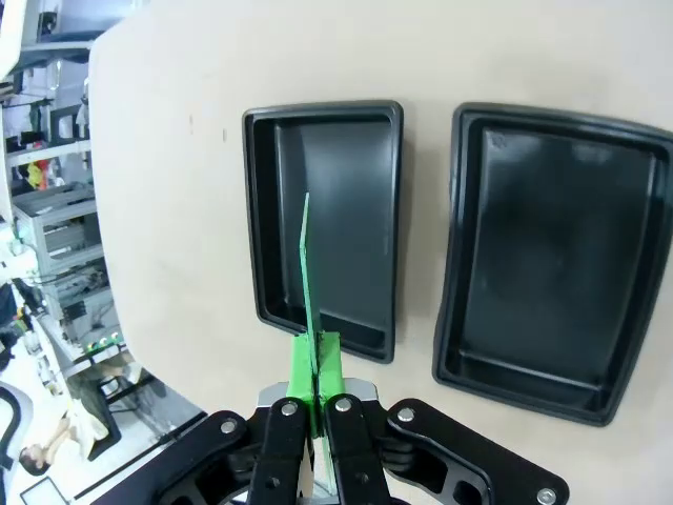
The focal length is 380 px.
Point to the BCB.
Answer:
[304, 257]

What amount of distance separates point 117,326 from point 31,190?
188.7 centimetres

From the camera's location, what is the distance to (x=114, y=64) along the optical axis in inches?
17.07

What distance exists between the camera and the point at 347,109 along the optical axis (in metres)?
0.241

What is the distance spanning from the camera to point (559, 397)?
0.222 meters

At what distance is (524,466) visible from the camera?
76 millimetres

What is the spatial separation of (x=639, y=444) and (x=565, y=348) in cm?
11.7

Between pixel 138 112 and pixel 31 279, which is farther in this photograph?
pixel 31 279

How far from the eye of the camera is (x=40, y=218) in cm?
155.8

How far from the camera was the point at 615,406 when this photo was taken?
0.190 meters

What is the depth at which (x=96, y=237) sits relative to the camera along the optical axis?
84.57 inches

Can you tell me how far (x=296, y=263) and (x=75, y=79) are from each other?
361.1cm

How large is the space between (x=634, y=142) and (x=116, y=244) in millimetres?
663

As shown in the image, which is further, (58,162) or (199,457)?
(58,162)

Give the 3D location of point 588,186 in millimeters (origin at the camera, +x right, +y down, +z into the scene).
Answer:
(151, -46, 194)

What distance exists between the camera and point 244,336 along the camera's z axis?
0.420 m

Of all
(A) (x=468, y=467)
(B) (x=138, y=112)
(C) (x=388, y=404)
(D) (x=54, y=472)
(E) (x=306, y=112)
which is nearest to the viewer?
(A) (x=468, y=467)

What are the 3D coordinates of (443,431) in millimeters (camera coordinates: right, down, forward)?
(28, 46, 93)
